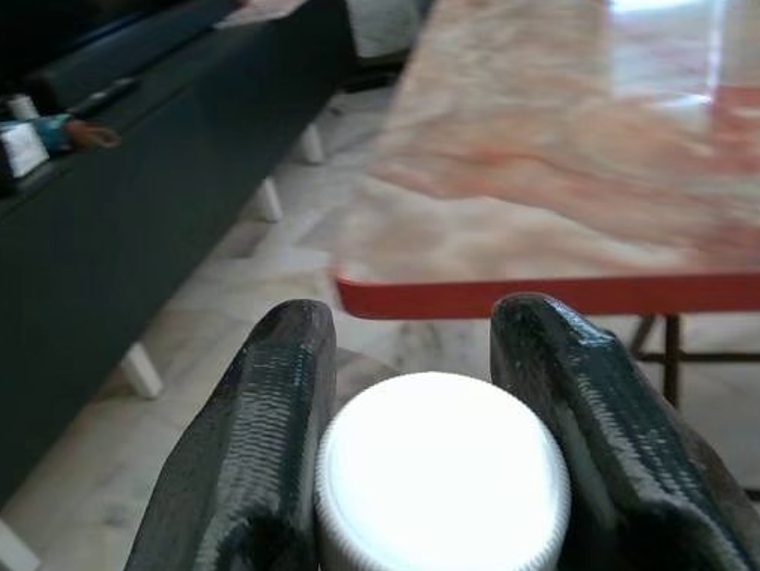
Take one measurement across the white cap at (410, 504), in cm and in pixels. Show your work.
True size ≈ 2.6 cm
Endpoints: (317, 504), (569, 504)
Size in pixels = 569 − 317 = 252 px
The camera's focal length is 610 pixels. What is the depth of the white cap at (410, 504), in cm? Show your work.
Distance = focal length × true size / size in pixels = 610 × 2.6 / 252 = 6.3 cm
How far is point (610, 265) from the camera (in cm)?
22.1
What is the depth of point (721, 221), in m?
0.229
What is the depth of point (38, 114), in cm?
117.4
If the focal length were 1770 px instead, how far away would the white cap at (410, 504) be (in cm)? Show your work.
Distance = focal length × true size / size in pixels = 1770 × 2.6 / 252 = 18.3 cm
